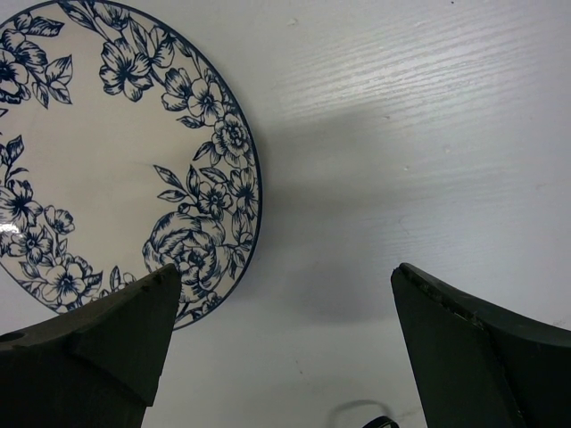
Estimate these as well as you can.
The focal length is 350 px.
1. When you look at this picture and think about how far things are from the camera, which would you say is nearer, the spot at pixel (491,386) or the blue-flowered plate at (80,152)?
The spot at pixel (491,386)
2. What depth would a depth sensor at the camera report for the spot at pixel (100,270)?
About 257 mm
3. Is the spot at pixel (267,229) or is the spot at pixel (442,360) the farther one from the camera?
The spot at pixel (267,229)
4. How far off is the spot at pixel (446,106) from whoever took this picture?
About 195 mm
